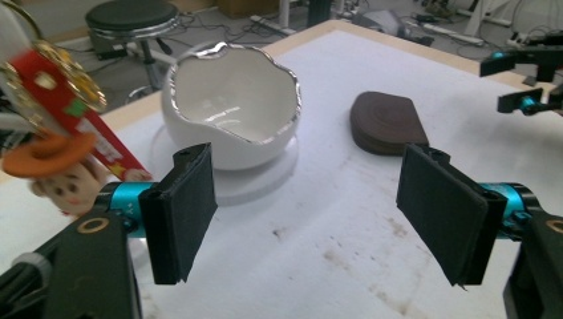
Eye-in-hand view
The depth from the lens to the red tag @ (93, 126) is 0.168 metres.
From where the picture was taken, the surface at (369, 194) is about 0.303 metres away.
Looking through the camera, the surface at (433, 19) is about 2.528 metres away.
